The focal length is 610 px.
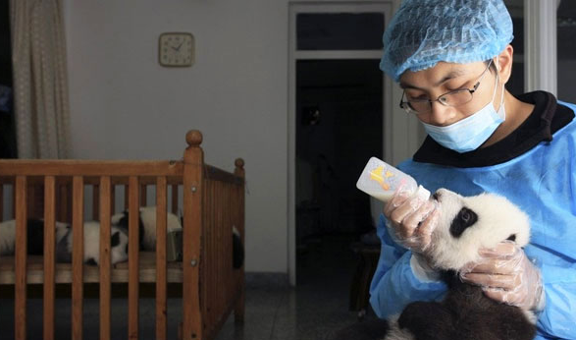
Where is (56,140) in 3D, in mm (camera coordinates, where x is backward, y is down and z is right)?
(-4433, -218, -1683)

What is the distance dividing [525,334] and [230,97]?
423cm

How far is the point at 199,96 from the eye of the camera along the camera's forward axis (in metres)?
5.04

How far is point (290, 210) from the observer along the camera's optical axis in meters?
5.14

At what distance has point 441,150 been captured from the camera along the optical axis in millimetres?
1311

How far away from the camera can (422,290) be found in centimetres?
111

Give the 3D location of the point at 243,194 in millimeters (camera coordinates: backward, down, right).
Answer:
(-4012, 158, -290)

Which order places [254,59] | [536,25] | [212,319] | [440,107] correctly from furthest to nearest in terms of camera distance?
[254,59]
[212,319]
[536,25]
[440,107]

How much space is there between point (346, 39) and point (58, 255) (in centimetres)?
332

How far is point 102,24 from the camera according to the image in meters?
5.01

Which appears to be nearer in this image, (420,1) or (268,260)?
(420,1)

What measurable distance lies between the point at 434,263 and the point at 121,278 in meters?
1.73

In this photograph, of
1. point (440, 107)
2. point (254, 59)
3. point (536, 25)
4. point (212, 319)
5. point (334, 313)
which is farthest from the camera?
point (254, 59)

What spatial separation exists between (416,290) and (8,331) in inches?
117

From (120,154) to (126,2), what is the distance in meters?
1.25

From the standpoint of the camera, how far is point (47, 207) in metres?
2.37

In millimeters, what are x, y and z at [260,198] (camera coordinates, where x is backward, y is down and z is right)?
(-5059, 239, -227)

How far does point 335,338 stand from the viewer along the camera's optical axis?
3.70 feet

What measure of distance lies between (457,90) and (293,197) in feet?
13.0

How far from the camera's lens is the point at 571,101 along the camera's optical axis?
2.22 meters

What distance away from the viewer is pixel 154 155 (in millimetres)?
5005

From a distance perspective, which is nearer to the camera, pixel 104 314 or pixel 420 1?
pixel 420 1

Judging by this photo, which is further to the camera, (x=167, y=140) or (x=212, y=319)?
(x=167, y=140)
